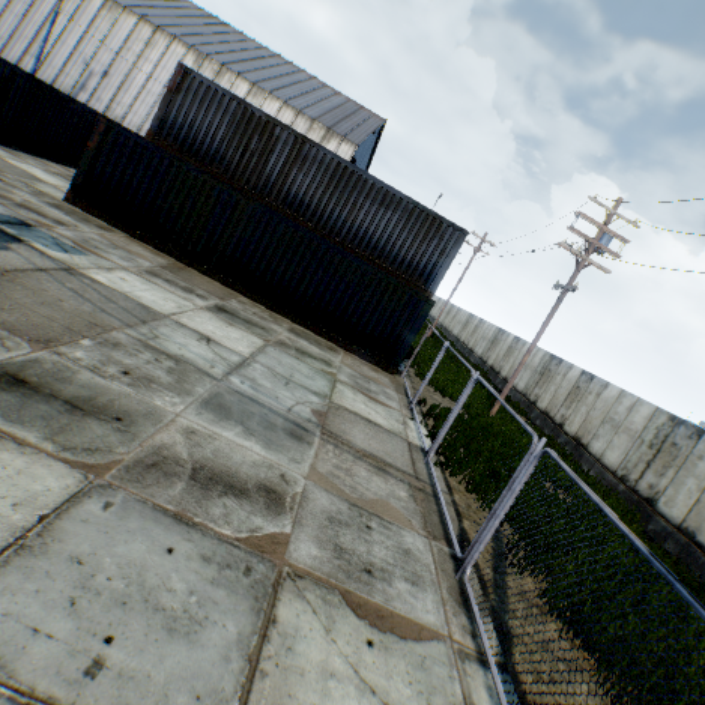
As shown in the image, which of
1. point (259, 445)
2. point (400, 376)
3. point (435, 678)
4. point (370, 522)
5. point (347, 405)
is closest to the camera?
point (435, 678)

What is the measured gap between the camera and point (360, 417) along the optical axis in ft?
35.2

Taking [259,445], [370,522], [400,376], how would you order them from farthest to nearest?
[400,376] > [259,445] > [370,522]

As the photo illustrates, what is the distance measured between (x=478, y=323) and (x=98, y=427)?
40687mm

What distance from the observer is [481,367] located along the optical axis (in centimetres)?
3658

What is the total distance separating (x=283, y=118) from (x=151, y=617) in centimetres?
4376

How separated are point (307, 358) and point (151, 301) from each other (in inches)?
162

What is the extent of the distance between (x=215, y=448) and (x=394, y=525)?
2708 mm

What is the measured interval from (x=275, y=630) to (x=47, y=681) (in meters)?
1.67

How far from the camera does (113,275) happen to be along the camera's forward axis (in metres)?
11.3

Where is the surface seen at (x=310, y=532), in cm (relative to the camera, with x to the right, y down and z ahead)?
(-47, 211, 572)

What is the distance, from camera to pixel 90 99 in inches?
1586

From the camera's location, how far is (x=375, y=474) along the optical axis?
822cm

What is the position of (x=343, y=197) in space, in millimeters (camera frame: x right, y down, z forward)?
(-278, -5936, 18385)

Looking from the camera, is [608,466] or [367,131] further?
[367,131]

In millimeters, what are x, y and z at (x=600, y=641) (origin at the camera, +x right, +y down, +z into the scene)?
(3434, 3973, 6435)

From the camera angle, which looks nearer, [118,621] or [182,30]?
[118,621]

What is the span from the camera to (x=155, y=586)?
13.2 feet

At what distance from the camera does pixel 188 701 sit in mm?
3298

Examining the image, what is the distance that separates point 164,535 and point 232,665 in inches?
54.2

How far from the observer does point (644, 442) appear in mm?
16304

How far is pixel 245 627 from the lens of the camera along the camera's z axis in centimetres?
405
